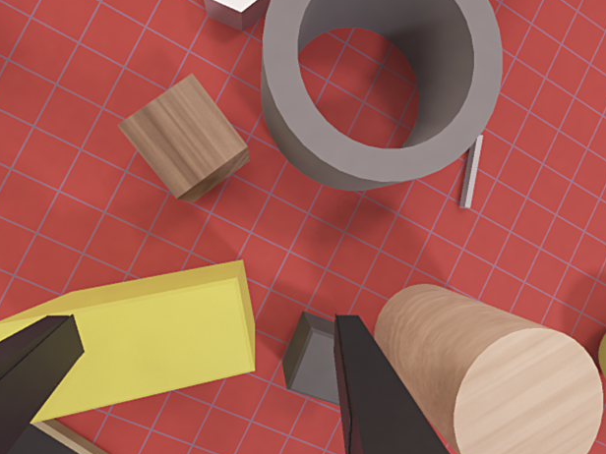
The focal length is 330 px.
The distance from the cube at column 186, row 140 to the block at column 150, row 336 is 7.7cm.
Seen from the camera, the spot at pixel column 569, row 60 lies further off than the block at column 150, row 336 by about 8.2cm.
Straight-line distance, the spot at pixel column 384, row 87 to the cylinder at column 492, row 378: 15.0cm.
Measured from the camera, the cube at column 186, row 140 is 13.6cm away.
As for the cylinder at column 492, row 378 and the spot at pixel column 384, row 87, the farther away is the spot at pixel column 384, row 87.
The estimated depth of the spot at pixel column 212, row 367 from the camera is 12.2cm.
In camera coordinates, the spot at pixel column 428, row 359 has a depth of 13.3cm.
